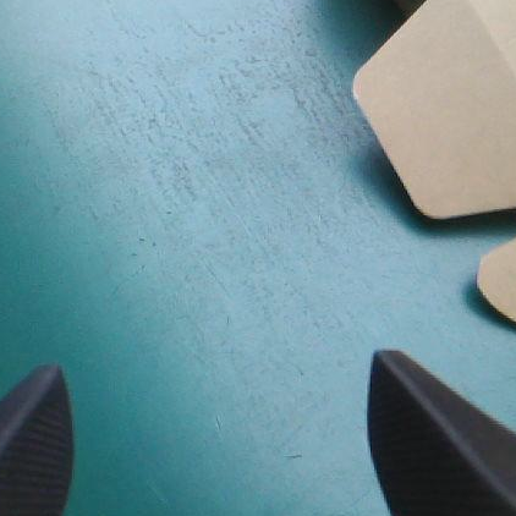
To grab the box located at (489, 115), do I steer left or right?
Answer: right
Question for the scene: gripper goes 18 cm ahead in its facing direction — is the box located at (489, 115) still beyond it?
Answer: Yes
